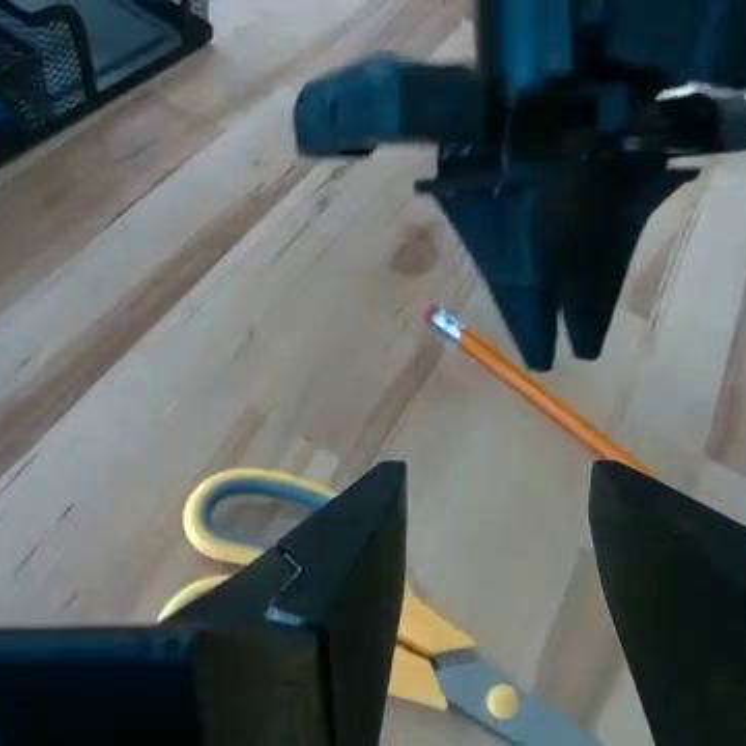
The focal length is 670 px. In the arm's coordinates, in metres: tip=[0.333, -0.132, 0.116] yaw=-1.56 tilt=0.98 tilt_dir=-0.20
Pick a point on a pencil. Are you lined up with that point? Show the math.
Pencil: pixel (448, 324)
Where the gripper would land, going straight down: (356, 669)
Offset right in the image ≈ 0.029 m
Offset up in the image ≈ 0.146 m
Image right, in the arm's axes = (cos(yaw), sin(yaw)) = (cos(-1.56), sin(-1.56)) = (0.011, -1.000)
Image up, in the arm's axes = (-sin(yaw), cos(yaw)) = (1.000, 0.011)
Move = offset right × image right + offset up × image up = 0.029 × (0.011, -1.000) + 0.146 × (1.000, 0.011) = (0.146, -0.027) m
Target = tip + move = (0.333, -0.132) + (0.146, -0.027) = (0.479, -0.159) m
Distance to move = √(0.146² + (-0.027)²) = 0.148 m
Lined up (within 0.02 m)? 0.148 ≥ 0.02, so no
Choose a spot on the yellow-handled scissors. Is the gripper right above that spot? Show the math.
Yellow-handled scissors: pixel (442, 680)
Where the gripper would land, going straight down: (356, 669)
Offset right in the image ≈ 0.027 m
Offset up in the image ≈ -0.004 m
Image right, in the arm's axes = (cos(yaw), sin(yaw)) = (cos(-1.56), sin(-1.56)) = (0.011, -1.000)
Image up, in the arm's axes = (-sin(yaw), cos(yaw)) = (1.000, 0.011)
Move = offset right × image right + offset up × image up = 0.027 × (0.011, -1.000) + (-0.004) × (1.000, 0.011) = (-0.004, -0.027) m
Target = tip + move = (0.333, -0.132) + (-0.004, -0.027) = (0.329, -0.159) m
Distance to move = √((-0.004)² + (-0.027)²) = 0.027 m
Lined up (within 0.02 m)? 0.027 ≥ 0.02, so no
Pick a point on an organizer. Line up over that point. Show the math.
Organizer: pixel (38, 79)
Where the gripper would land, going straight down: (356, 669)
Offset right in the image ≈ -0.157 m
Offset up in the image ≈ 0.212 m
Image right, in the arm's axes = (cos(yaw), sin(yaw)) = (cos(-1.56), sin(-1.56)) = (0.011, -1.000)
Image up, in the arm's axes = (-sin(yaw), cos(yaw)) = (1.000, 0.011)
Move = offset right × image right + offset up × image up = -0.157 × (0.011, -1.000) + 0.212 × (1.000, 0.011) = (0.210, 0.159) m
Target = tip + move = (0.333, -0.132) + (0.210, 0.159) = (0.543, 0.027) m
Distance to move = √(0.210² + 0.159²) = 0.263 m
Lined up before moving (within 0.02 m)? 0.263 ≥ 0.02, so no
